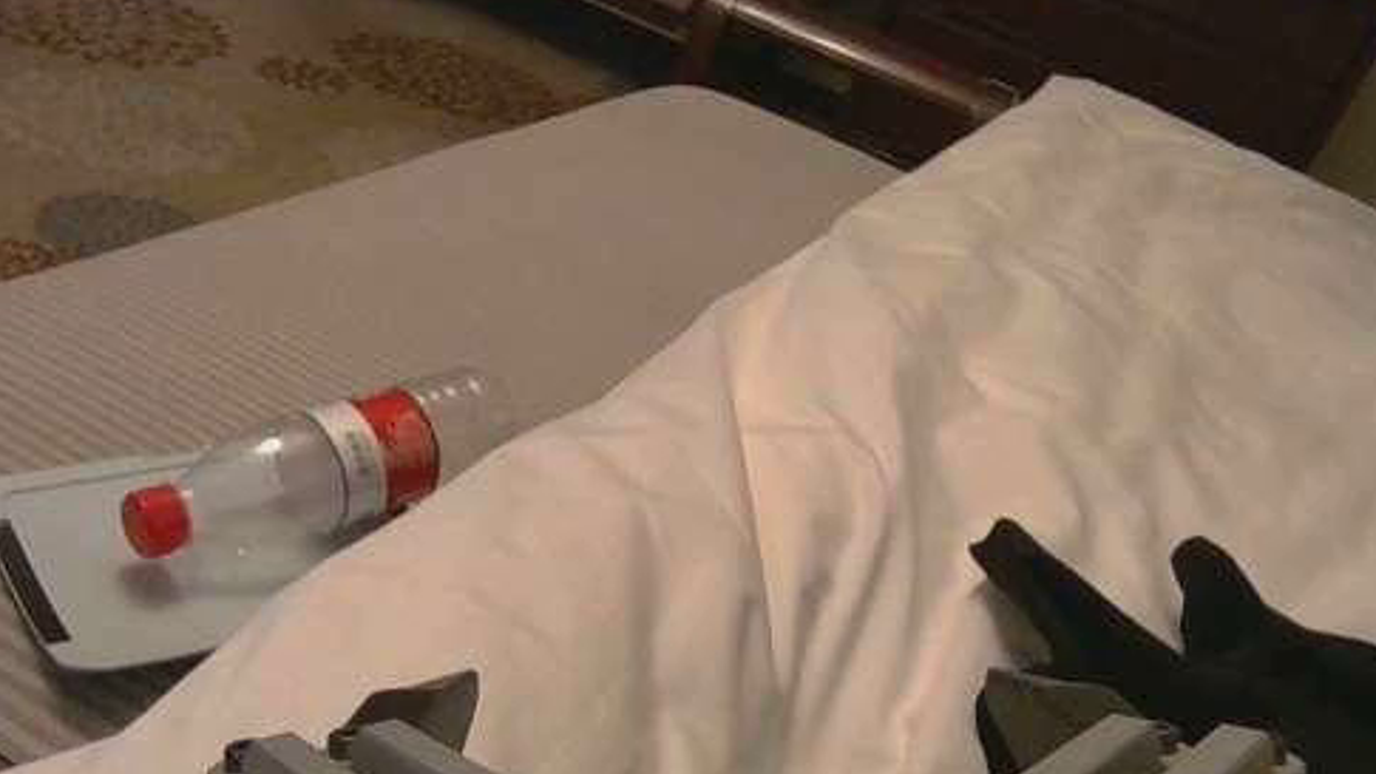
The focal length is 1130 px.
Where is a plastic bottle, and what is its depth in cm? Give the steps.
Pixel: (262, 506)
Edges: (144, 557), (507, 402)
Apparent span = √((507 - 144)² + (557 - 402)²) = 395 px
Physical span ≈ 20.6 cm
Distance from the camera = focal length · physical span / apparent span = 1130 · 20.6 / 395 = 58.9 cm
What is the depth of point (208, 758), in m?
0.247
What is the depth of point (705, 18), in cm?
161.7
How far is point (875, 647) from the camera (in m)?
0.384
